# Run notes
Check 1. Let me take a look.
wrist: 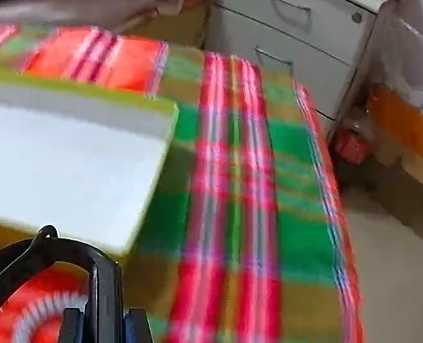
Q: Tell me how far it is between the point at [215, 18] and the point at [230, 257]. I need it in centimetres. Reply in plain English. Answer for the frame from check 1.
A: That's roughly 83.4 centimetres.
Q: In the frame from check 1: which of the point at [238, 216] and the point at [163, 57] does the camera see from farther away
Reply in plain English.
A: The point at [163, 57] is the farther one.
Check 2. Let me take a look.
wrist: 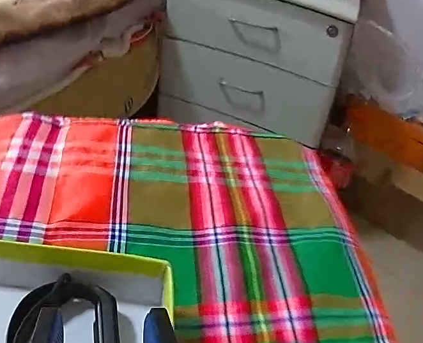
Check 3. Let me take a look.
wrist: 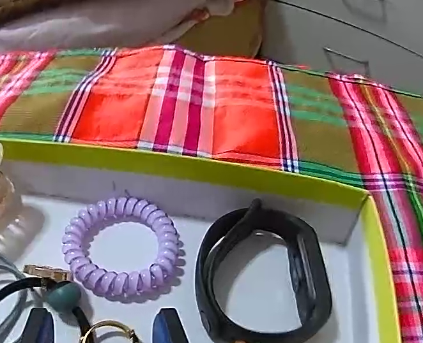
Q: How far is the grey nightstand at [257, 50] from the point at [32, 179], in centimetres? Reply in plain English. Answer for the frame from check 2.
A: About 61.6 centimetres, straight-line.
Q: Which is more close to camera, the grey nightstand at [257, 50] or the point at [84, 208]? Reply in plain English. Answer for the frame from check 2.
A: The point at [84, 208] is nearer.
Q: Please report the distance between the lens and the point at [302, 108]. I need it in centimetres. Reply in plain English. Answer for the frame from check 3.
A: Estimated at 26.8 centimetres.
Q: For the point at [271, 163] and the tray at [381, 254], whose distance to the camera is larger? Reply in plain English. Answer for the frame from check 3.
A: I think the point at [271, 163].
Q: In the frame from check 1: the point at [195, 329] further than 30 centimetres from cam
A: no
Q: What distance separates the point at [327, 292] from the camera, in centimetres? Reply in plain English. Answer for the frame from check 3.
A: Looks like 14.5 centimetres.
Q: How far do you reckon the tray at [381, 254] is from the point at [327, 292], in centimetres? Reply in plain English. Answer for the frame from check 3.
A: Roughly 2.7 centimetres.
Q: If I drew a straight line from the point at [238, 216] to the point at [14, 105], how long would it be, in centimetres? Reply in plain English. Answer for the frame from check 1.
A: About 21.1 centimetres, straight-line.
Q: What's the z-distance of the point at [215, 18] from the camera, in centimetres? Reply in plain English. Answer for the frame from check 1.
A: Estimated at 95.3 centimetres.
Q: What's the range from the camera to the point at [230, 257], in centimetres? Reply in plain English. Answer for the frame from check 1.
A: Its depth is about 24.6 centimetres.
